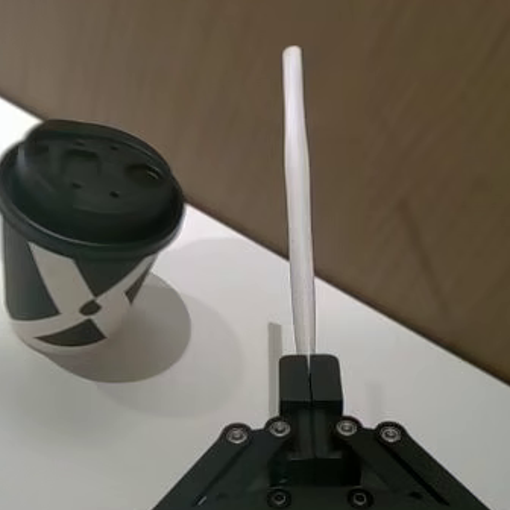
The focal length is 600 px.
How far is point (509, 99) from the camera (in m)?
0.347
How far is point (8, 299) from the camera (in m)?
0.302
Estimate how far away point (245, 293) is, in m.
0.399
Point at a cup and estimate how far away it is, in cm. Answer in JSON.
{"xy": [87, 195], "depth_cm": 25.5}
